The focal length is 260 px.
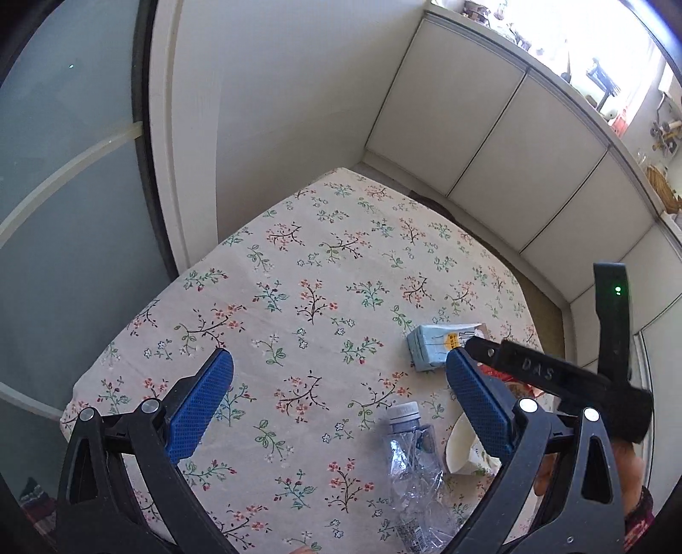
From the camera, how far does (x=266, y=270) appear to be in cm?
31.6

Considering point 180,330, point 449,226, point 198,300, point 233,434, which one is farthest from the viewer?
point 449,226

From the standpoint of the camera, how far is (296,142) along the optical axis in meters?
0.570

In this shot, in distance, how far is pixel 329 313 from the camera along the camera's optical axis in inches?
12.21

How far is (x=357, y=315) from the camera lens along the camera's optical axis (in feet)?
1.054

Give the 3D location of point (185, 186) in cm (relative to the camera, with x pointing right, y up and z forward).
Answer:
(-15.8, 9.4, 22.2)

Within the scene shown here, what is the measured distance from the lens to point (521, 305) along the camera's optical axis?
17.43 inches

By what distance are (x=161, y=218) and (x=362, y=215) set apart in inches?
12.06

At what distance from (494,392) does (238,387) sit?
9.10 inches

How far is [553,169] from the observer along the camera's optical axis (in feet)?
2.115

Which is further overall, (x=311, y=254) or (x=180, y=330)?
(x=311, y=254)

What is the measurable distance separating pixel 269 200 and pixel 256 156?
16.8cm

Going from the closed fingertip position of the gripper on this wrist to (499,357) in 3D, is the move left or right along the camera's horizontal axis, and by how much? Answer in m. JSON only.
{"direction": "right", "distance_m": 0.097}

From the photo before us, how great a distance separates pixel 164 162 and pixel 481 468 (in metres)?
0.441

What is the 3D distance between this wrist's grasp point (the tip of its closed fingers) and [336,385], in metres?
0.153

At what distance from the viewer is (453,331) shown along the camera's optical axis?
0.306m

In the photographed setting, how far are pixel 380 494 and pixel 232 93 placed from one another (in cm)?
55.9

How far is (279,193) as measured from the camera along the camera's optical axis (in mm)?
668

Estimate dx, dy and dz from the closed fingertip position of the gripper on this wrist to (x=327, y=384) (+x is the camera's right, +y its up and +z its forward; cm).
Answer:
(-1.4, -7.6, 12.9)

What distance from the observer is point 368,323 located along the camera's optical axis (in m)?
0.319

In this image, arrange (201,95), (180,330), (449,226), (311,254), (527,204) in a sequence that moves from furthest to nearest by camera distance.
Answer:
(527,204) > (449,226) > (311,254) > (180,330) > (201,95)

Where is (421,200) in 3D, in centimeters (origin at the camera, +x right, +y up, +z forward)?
(33.2, 32.0, 101.8)

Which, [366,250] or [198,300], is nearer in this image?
[198,300]

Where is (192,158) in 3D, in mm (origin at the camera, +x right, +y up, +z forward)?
(-145, 117, 207)

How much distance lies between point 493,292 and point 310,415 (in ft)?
1.239

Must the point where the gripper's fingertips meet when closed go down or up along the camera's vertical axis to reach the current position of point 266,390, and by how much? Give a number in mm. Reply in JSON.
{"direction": "down", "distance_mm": 77}

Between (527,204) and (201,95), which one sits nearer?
(201,95)
